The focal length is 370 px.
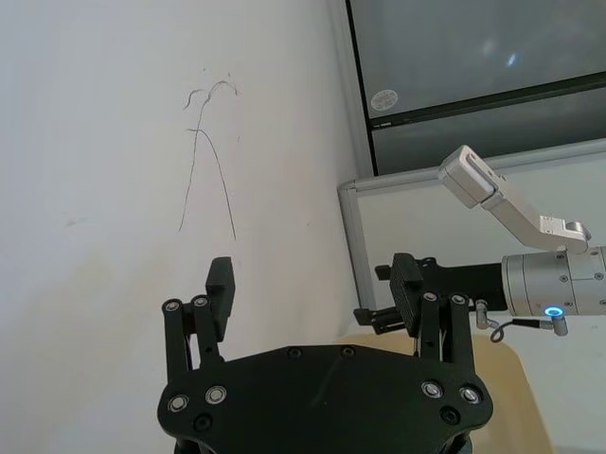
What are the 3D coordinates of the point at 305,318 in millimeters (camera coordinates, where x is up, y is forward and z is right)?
(-128, 530, 5)

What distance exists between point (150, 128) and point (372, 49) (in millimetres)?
1083

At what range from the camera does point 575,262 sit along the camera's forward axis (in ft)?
1.03

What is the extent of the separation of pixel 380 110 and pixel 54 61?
3.789 feet

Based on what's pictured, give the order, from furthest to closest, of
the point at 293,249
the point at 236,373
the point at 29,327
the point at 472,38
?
1. the point at 472,38
2. the point at 293,249
3. the point at 29,327
4. the point at 236,373

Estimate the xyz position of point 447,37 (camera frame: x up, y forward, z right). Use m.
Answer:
(0.574, 1.108, 0.436)

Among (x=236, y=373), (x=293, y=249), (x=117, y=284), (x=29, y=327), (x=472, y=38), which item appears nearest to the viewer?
(x=236, y=373)

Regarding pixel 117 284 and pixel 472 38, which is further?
pixel 472 38

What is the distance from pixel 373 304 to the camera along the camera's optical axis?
2.836 ft

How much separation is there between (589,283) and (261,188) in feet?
1.03

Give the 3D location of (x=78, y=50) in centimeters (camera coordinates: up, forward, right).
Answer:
(9.0, 18.6, -11.3)

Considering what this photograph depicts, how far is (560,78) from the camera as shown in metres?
1.11

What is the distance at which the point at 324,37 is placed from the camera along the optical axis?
2.696 feet

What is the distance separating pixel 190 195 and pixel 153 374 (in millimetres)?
125

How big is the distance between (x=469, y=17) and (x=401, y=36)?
0.20 meters

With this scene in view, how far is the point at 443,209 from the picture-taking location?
2.611ft

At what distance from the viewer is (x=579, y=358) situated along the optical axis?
0.75 metres

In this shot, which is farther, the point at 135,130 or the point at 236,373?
the point at 135,130

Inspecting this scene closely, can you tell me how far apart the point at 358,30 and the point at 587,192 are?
2.539 ft

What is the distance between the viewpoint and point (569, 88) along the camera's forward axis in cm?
112.6

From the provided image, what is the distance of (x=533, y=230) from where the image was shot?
30.3 cm

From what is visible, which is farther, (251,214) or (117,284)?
(251,214)

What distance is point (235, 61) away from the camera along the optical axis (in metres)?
0.36
